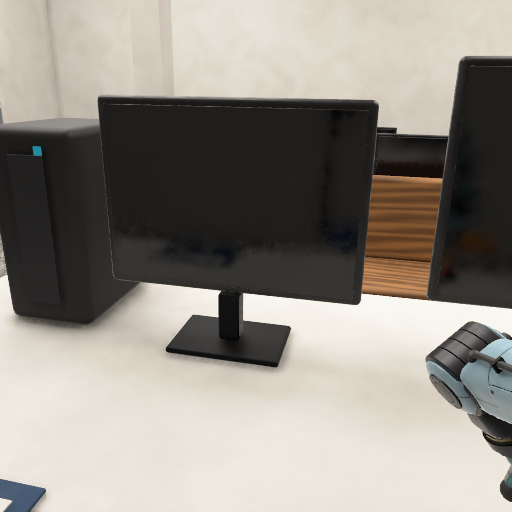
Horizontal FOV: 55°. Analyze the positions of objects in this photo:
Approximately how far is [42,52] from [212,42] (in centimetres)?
188.5

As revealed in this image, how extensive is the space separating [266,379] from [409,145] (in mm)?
1864

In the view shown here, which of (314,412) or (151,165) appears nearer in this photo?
(314,412)

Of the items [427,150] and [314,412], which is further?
[427,150]

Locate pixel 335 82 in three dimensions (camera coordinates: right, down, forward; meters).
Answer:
(0.790, -1.725, 4.864)

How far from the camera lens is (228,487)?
0.739m

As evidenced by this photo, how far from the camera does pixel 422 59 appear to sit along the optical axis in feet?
15.166

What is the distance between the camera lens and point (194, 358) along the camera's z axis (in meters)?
1.083

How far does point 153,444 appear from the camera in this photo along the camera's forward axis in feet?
2.705

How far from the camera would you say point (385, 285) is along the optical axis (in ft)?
6.936

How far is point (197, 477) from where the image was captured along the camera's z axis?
75.7 centimetres

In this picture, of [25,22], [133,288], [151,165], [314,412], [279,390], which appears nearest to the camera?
[314,412]

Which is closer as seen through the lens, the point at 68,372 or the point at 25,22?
the point at 68,372

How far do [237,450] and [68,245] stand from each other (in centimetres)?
62.6

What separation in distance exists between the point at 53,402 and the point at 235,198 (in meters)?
0.532

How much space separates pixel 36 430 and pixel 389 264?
72.61 inches

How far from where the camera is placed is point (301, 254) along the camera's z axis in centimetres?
102.6

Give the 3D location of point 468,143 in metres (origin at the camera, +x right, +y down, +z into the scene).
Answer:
(0.411, -0.218, 0.946)

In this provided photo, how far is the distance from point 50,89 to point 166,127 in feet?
17.060

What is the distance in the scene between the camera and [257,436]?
2.778ft

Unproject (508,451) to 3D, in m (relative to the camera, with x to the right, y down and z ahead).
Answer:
(0.263, 0.204, 0.510)

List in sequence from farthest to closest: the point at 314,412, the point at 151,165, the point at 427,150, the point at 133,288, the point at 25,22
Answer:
the point at 25,22, the point at 427,150, the point at 133,288, the point at 151,165, the point at 314,412

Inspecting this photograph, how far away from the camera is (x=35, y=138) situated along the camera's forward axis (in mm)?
1070
